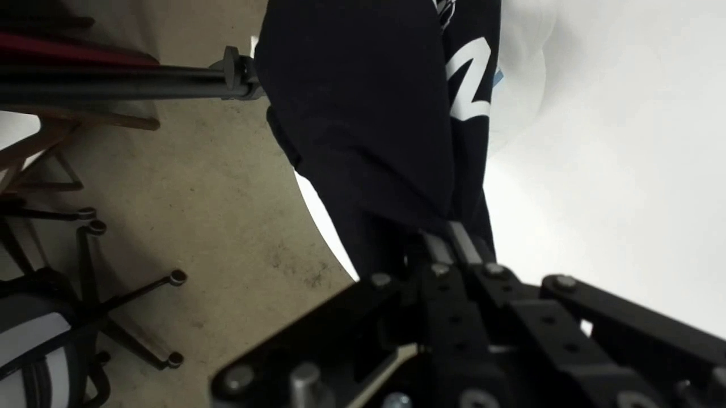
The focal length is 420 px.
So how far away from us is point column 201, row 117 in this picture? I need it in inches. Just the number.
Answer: 60.2
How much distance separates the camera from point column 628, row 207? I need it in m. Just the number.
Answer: 0.586
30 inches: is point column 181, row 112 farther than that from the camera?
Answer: yes
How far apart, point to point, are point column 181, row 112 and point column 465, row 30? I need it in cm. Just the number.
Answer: 154.8
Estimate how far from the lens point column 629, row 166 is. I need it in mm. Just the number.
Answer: 570
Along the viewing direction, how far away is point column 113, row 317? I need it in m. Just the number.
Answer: 1.944
